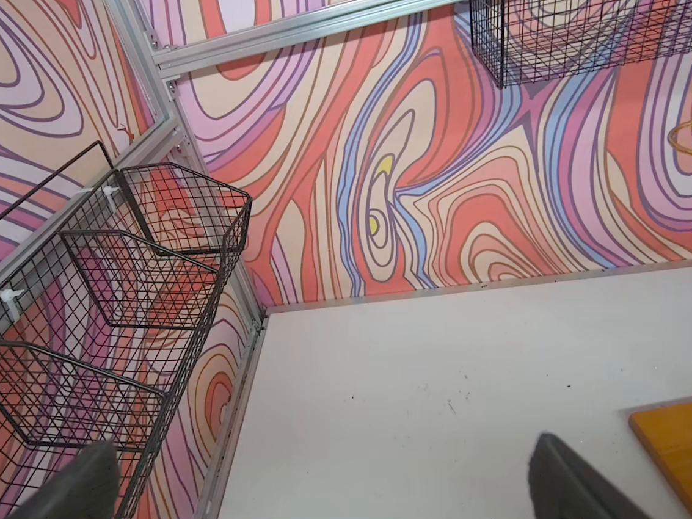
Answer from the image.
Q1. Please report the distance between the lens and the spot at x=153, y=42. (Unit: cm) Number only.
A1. 53.2

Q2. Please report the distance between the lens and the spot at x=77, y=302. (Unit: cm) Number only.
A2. 40.9

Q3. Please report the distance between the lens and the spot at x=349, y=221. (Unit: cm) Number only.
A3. 72.3

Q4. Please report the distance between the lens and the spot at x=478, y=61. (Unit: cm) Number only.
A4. 57.5

